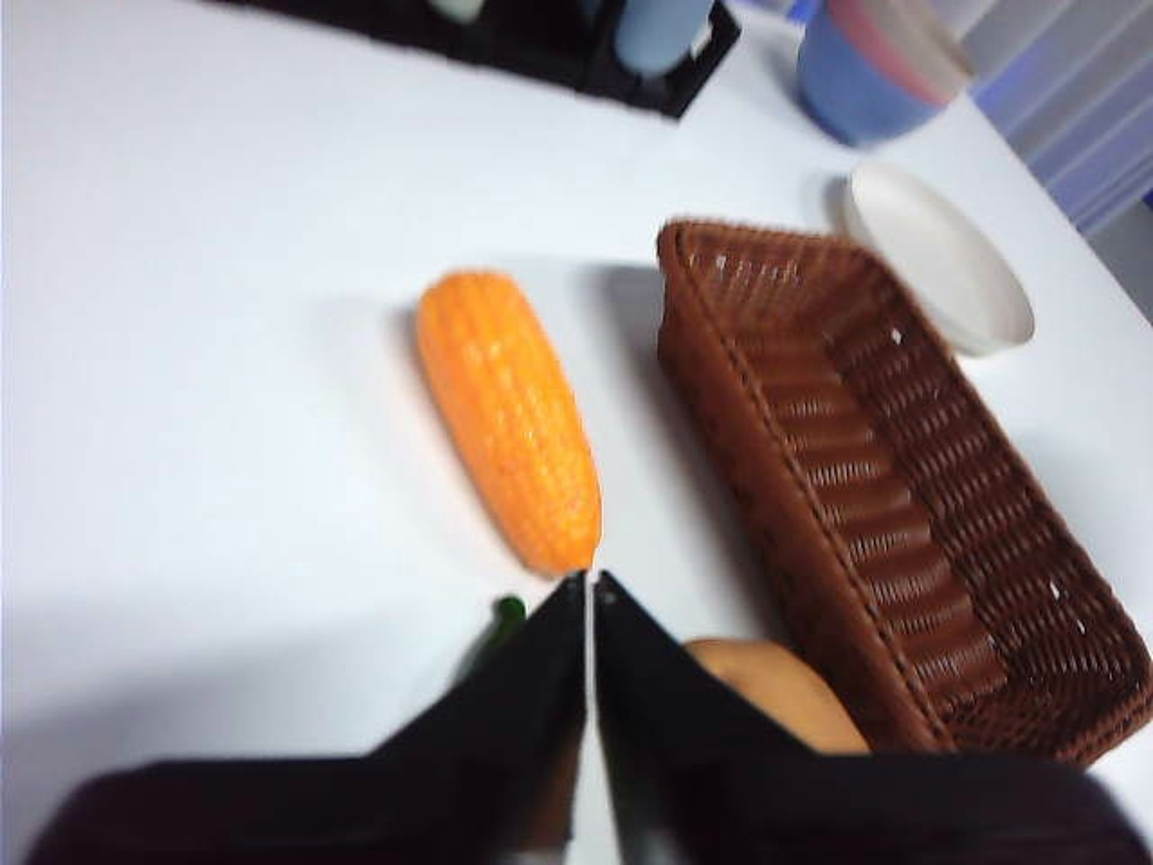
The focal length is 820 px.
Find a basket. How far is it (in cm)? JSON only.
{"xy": [901, 523], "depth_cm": 45.0}
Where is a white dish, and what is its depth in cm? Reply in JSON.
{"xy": [937, 253], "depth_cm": 71.1}
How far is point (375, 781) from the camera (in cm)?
5.5
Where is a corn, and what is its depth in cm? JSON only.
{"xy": [508, 415], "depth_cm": 31.5}
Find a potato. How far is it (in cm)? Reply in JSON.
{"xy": [775, 694], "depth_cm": 27.7}
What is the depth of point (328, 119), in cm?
42.1
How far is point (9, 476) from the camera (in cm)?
25.3
